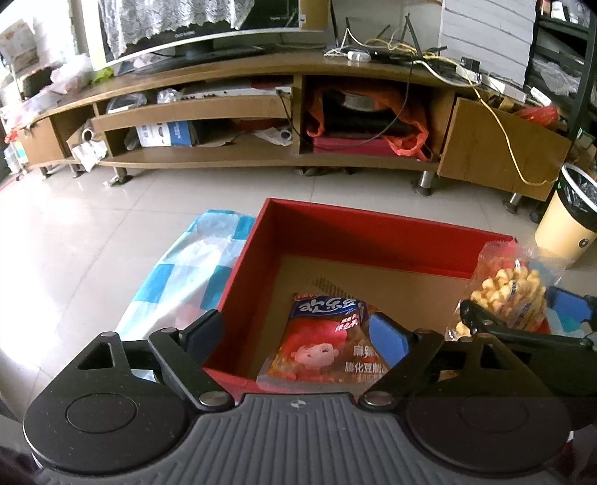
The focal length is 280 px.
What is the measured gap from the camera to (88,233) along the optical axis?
0.743 m

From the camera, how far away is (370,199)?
81.2 cm

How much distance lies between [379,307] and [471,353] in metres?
0.193

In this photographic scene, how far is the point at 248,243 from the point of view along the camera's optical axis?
232 millimetres

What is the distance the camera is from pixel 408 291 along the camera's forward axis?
0.280 metres

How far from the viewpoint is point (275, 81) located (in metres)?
0.610

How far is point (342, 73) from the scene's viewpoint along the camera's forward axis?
22.26 inches

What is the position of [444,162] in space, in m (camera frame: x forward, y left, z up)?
(0.656, -0.397, 0.243)

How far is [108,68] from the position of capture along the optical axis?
874 millimetres

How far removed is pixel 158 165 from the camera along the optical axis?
30.54 inches

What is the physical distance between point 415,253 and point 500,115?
1.828 ft

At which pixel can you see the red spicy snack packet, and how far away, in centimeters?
(325,341), 18.0 centimeters

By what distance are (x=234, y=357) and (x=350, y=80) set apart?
72.5 cm

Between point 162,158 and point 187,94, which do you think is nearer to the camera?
point 187,94

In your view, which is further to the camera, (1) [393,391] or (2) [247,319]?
(2) [247,319]

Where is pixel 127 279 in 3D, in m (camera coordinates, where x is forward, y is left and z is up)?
(0.626, 0.445, -0.070)

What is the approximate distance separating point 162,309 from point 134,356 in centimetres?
19.4

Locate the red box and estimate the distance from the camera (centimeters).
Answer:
(373, 231), 27.6 centimeters

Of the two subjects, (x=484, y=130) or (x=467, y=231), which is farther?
(x=484, y=130)
